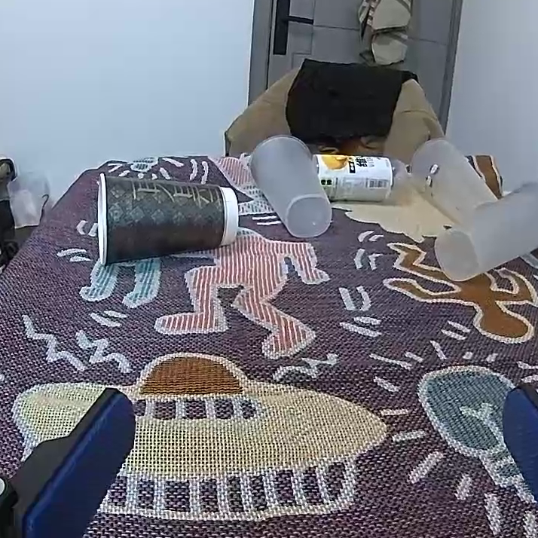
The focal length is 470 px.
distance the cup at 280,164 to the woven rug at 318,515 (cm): 43.5
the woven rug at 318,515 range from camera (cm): 21.4
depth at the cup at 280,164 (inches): 22.3
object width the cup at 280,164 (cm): 6.6
